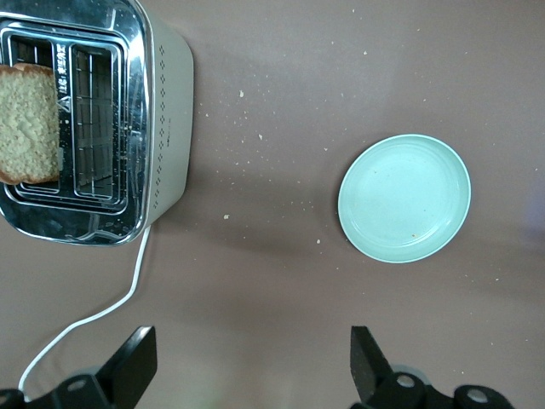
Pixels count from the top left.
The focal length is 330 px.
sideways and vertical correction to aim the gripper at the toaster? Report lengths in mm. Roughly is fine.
left 125 millimeters and up 174 millimeters
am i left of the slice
no
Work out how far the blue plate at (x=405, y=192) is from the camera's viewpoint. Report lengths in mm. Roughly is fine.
504 millimeters
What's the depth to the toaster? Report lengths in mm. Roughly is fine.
289 millimeters
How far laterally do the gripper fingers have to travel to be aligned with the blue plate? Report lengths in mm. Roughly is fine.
right 209 millimeters
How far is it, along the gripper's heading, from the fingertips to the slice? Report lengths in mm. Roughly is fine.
140 millimeters
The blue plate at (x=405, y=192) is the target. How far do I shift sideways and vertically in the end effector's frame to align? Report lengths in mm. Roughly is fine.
right 209 millimeters and up 56 millimeters
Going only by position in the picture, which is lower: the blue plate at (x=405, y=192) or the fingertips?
the fingertips
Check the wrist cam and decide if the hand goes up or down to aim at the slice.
up
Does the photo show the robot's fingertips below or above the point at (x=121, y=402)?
above
